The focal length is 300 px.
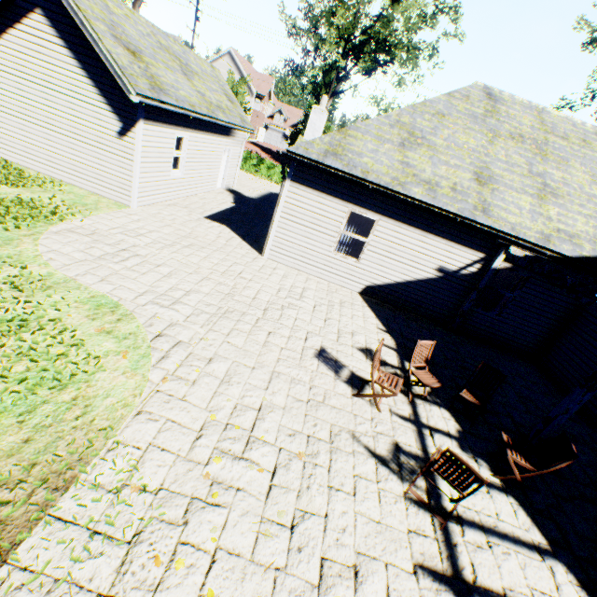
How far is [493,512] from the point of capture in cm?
450

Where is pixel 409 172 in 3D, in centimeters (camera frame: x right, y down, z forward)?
(333, -380, 898)

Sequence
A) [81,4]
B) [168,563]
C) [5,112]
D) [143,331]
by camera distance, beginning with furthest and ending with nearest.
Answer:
[5,112], [81,4], [143,331], [168,563]

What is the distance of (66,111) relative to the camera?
30.7 ft

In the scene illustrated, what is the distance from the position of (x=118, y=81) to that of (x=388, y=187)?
26.6 ft

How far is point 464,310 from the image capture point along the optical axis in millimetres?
9828

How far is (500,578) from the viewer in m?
3.71

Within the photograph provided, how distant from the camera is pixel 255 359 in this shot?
5707 mm

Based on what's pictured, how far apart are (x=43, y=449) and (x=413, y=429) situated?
5443 mm

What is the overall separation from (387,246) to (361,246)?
883 millimetres

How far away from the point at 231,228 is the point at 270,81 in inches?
2177

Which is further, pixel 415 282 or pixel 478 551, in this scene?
pixel 415 282

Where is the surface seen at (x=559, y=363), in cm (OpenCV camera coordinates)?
(820, 204, 938)

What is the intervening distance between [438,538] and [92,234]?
9520 mm

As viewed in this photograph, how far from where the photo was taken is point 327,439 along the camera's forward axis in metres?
4.66

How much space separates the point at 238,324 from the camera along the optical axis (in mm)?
6516

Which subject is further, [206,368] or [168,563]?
[206,368]

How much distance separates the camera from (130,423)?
153 inches

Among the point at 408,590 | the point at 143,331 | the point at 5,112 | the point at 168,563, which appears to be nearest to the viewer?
the point at 168,563

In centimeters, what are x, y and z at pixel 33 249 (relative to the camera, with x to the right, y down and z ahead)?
(-571, -105, 642)

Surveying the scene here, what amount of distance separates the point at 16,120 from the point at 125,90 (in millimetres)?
4546

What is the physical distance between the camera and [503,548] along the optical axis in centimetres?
405

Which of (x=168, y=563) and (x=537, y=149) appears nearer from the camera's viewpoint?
(x=168, y=563)
